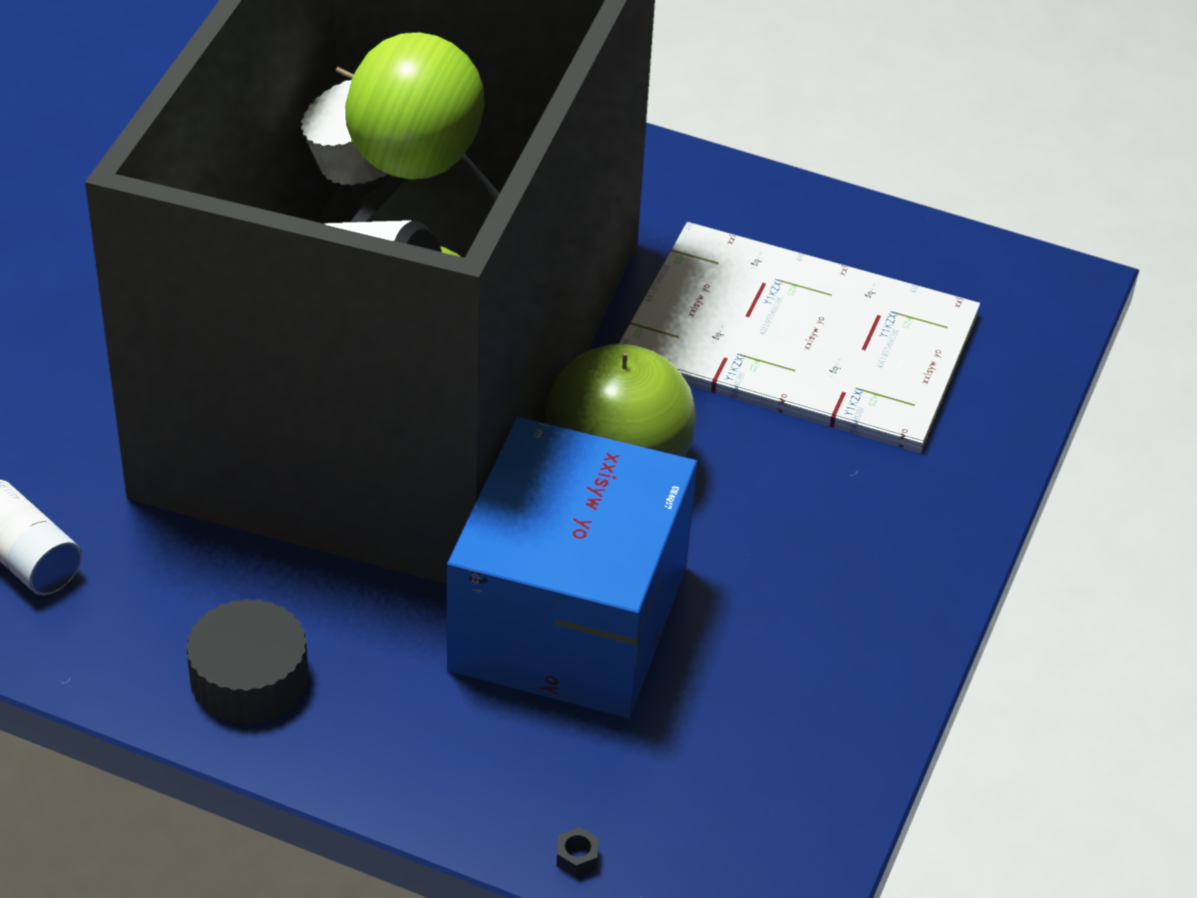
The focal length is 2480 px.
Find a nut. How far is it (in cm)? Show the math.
Position in the image: (582, 842)
Endpoints: (575, 876), (579, 827)
Size in the image = sqrt((579 - 575)^2 + (876 - 827)^2) = 49 px
Physical size: about 2.4 cm
Depth = focal length * physical size / size in the image = 2480 * 2.4 / 49 = 121.5 cm
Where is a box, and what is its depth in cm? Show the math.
Position in the image: (570, 566)
Endpoints: (533, 693), (600, 437)
Size in the image = sqrt((600 - 533)^2 + (693 - 437)^2) = 265 px
Physical size: about 13.5 cm
Depth = focal length * physical size / size in the image = 2480 * 13.5 / 265 = 126.3 cm
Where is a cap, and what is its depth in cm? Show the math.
Position in the image: (247, 661)
Endpoints: (241, 600), (254, 721)
Size in the image = sqrt((254 - 241)^2 + (721 - 600)^2) = 122 px
Physical size: about 6.4 cm
Depth = focal length * physical size / size in the image = 2480 * 6.4 / 122 = 130.1 cm
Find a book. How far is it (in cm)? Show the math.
Position in the image: (804, 335)
Endpoints: (650, 290), (950, 378)
Size in the image = sqrt((950 - 650)^2 + (378 - 290)^2) = 313 px
Physical size: about 18.5 cm
Depth = focal length * physical size / size in the image = 2480 * 18.5 / 313 = 146.6 cm
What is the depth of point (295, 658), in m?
1.237
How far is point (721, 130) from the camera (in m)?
3.053
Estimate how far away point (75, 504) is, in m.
1.341
